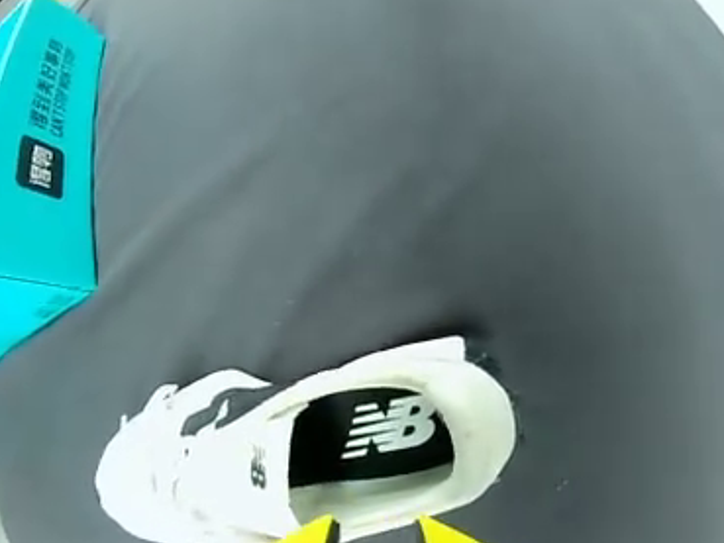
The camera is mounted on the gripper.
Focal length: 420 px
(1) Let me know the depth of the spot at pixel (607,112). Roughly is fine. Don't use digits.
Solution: twenty-six centimetres
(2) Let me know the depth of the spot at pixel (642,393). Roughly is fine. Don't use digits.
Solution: twenty-two centimetres
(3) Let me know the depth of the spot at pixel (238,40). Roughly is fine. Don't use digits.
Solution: thirty-four centimetres
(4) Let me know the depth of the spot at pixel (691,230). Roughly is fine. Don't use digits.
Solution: twenty-three centimetres
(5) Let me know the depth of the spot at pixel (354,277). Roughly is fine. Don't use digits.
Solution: twenty-seven centimetres
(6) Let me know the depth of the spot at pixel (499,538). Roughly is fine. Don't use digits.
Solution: twenty-one centimetres
